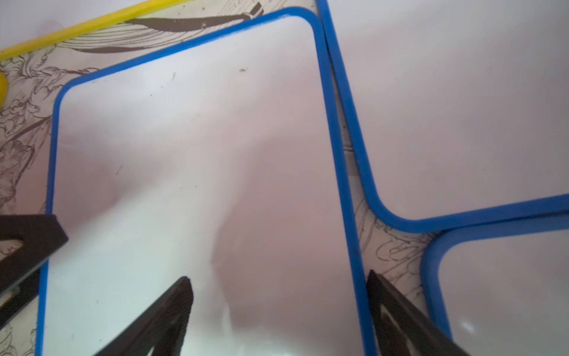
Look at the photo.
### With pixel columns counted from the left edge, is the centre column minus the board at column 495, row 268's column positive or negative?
negative

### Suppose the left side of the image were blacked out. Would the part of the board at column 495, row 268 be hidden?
no

